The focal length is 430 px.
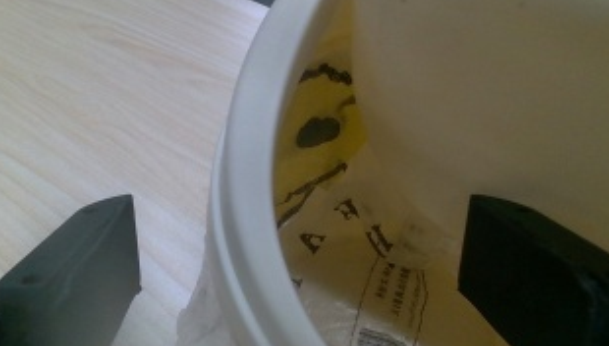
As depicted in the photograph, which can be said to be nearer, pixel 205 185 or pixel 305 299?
pixel 305 299

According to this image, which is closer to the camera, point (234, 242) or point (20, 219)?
point (234, 242)

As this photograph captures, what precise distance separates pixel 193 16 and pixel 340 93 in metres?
0.259

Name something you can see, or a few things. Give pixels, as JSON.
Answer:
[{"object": "thin clear plastic bag", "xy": [358, 280]}]

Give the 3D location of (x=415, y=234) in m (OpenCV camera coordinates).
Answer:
(0.050, 0.029, 0.200)

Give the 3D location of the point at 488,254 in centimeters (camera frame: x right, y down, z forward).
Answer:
(3.8, 1.7, 9.1)

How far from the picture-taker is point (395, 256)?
0.213 m

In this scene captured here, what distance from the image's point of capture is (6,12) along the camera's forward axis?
0.338 meters

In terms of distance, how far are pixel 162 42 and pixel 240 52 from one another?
6.3cm

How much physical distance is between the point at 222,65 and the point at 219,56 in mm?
12

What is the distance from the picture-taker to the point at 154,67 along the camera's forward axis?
0.311m

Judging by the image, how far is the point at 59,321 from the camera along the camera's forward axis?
6.0cm

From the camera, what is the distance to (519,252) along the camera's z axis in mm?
83

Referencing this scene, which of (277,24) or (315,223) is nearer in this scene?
(277,24)

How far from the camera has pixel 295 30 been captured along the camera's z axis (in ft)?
0.275

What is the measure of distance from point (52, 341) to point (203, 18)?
13.17 inches

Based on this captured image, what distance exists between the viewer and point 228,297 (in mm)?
75

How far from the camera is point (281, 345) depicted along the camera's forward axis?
0.067 m
